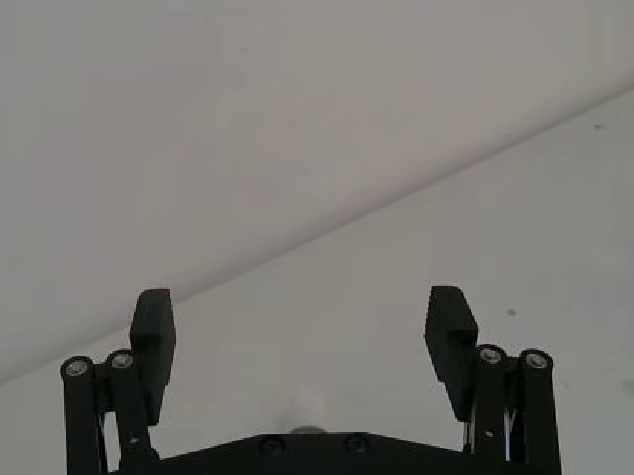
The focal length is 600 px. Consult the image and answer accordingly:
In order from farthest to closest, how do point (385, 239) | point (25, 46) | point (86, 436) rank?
point (385, 239)
point (25, 46)
point (86, 436)

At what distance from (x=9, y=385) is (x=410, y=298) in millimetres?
241

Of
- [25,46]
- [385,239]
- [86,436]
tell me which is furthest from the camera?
[385,239]

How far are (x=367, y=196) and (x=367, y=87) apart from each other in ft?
0.31

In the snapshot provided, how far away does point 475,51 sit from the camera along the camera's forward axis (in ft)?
1.71

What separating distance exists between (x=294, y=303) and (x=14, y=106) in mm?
199

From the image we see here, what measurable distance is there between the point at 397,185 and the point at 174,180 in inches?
8.43

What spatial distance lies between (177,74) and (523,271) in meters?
0.25

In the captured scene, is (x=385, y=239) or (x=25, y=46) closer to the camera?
(x=25, y=46)

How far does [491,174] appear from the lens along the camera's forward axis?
510 millimetres

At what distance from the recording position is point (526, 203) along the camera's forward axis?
465mm

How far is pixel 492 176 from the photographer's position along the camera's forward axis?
19.96 inches

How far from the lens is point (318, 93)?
0.44m

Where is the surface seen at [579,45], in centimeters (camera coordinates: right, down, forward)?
(25.9, -19.0, 60.6)

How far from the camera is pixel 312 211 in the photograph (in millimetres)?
485

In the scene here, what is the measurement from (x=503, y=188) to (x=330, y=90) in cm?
16.0

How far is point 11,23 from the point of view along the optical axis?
30.3cm

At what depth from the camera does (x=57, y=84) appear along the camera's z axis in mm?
329

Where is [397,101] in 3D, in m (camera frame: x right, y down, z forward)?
(0.065, -0.110, 0.492)

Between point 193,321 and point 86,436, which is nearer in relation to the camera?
point 86,436

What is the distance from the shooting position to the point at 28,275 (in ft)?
1.19

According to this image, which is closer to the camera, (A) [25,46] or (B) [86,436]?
(B) [86,436]

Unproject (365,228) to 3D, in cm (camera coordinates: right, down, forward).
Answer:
(3.6, -0.7, 45.0)
